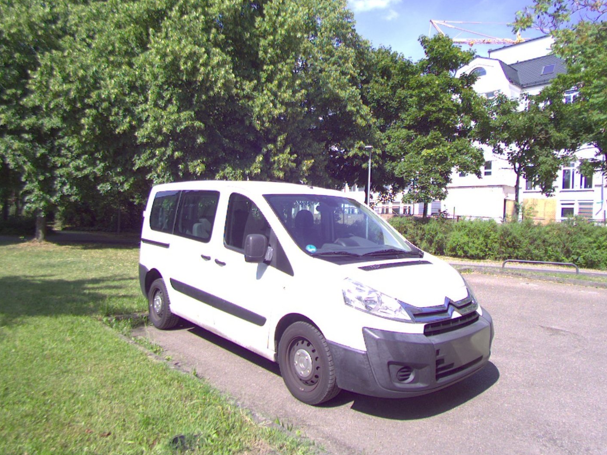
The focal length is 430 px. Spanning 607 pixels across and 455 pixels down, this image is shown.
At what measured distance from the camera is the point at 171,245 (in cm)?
543

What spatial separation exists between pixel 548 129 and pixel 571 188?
33.6m

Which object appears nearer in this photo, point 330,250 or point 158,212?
point 330,250

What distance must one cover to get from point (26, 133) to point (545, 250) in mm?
19562

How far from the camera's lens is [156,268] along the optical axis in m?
5.79

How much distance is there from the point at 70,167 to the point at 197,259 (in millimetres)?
12739

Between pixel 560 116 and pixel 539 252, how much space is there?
6116mm

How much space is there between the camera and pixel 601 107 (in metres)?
14.9

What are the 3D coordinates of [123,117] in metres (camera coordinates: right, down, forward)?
(-5.07, -2.99, 11.99)

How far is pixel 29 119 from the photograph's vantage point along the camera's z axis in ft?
47.7

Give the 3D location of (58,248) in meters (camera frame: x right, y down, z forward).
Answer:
(-9.27, 0.76, 16.17)

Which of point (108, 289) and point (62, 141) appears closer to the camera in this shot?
point (108, 289)

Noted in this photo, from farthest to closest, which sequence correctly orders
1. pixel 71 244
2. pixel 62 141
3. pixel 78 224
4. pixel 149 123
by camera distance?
1. pixel 78 224
2. pixel 71 244
3. pixel 62 141
4. pixel 149 123

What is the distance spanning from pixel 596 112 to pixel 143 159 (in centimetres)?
1747

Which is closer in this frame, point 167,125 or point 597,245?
point 167,125

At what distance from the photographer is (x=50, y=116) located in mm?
14993

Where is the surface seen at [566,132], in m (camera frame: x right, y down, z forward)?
(10.28, -3.60, 16.69)

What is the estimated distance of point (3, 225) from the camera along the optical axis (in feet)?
74.2

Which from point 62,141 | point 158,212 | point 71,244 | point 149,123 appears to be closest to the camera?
point 158,212

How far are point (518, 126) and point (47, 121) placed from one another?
17012mm

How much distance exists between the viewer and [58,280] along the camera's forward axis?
8.22m

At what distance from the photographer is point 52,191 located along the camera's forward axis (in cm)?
1550

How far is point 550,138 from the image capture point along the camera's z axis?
58.3 feet
